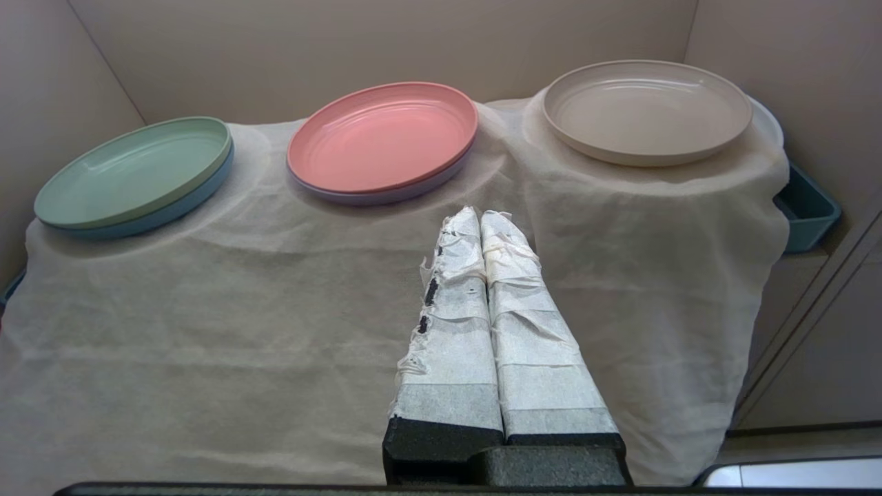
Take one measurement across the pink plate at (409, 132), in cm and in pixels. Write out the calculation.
Actual size ~ 19.7 cm
Opposite edges: (287, 155), (477, 120)
Apparent size = sqrt((477 - 287)**2 + (155 - 120)**2) = 193 px
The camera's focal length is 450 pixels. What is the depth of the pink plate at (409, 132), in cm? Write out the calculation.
Distance = focal length * actual size / apparent size = 450 * 19.7 / 193 = 45.9 cm
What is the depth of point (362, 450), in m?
0.347
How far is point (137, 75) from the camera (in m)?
0.632
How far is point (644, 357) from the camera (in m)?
0.435
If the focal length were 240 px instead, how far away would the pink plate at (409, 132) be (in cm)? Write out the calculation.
Distance = focal length * actual size / apparent size = 240 * 19.7 / 193 = 24.5 cm
